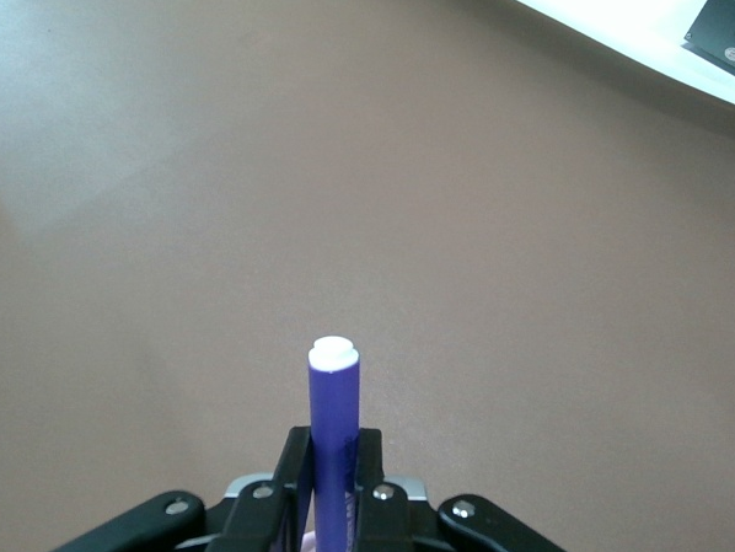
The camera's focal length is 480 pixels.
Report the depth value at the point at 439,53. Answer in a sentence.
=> From the viewpoint of this photo, the point at 439,53 is 0.506 m away.
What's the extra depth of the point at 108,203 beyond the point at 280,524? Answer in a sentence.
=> The difference in camera distance, the point at 108,203 minus the point at 280,524, is 0.290 m.
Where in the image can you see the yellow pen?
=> I can't answer that: there isn't a yellow pen in the photo.
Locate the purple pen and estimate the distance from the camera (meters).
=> 333,402, 0.143 m
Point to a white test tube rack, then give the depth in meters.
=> I don't see any white test tube rack in this image.
